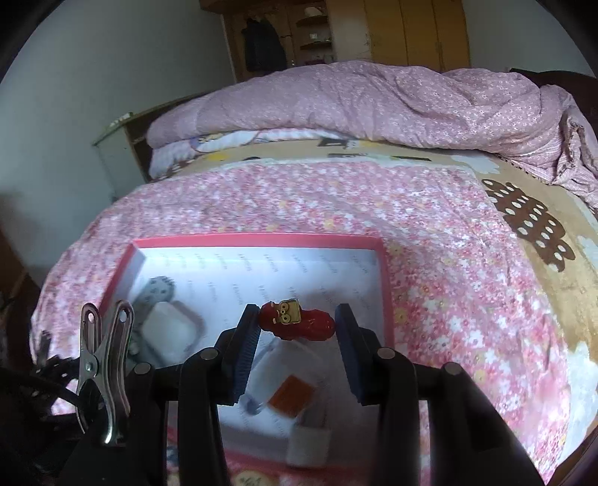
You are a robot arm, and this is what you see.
Tell me if the surface at [233, 325] is farther away than the surface at [338, 384].
[A] Yes
[B] No
[A]
Quick one: the surface at [301, 276] nearer the lens than the surface at [242, 363]?
[A] No
[B] Yes
[A]
So which is further, the surface at [235, 81] or the surface at [285, 104]?
[A] the surface at [235, 81]
[B] the surface at [285, 104]
[A]
Is the gap between the camera and the surface at [433, 335] smaller than 0.3 m?
[A] No
[B] Yes
[B]
Distance of the surface at [301, 276] relative to the surface at [285, 104]?
[A] 0.54 m
[B] 0.08 m
[C] 0.15 m
[D] 0.29 m
[A]
